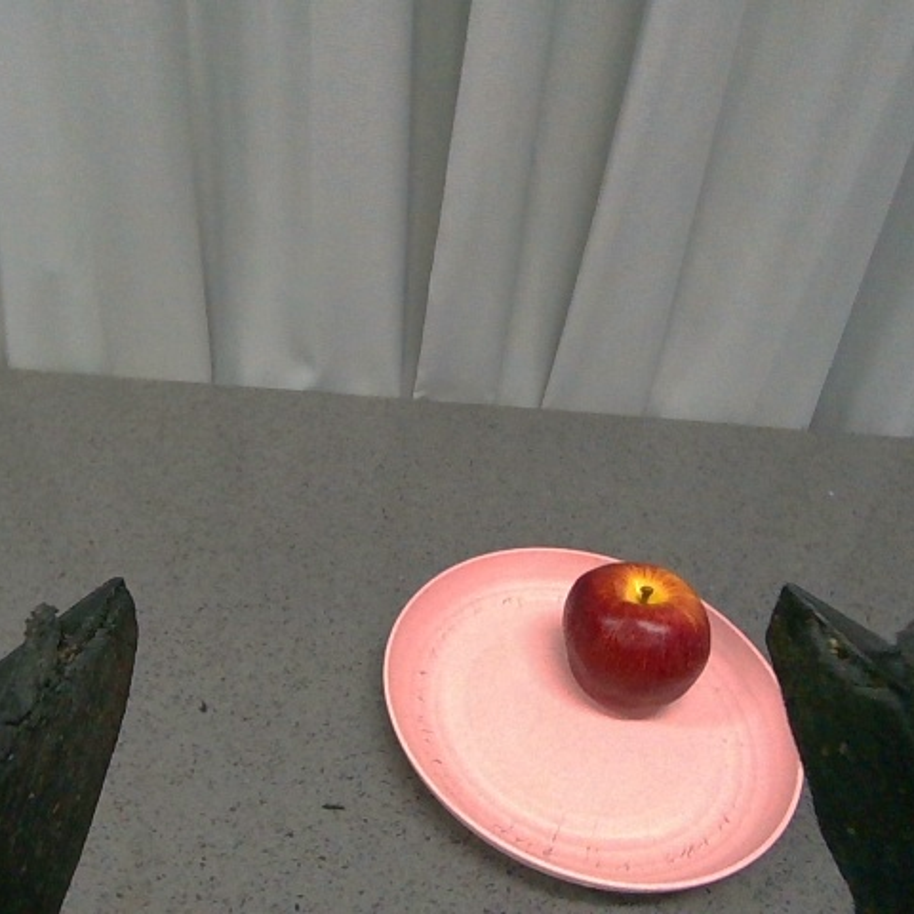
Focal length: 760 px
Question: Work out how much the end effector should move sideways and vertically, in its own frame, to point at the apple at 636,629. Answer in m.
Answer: 0.127 m to the right, 0.205 m down.

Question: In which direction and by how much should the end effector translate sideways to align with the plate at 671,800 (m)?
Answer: 0.142 m to the right.

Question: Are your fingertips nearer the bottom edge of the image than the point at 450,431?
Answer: Yes.

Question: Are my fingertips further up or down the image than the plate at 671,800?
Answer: Up.

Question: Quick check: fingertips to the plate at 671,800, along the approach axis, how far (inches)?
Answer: 6.7 in.

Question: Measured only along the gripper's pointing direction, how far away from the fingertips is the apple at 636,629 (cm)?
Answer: 22.3 cm.

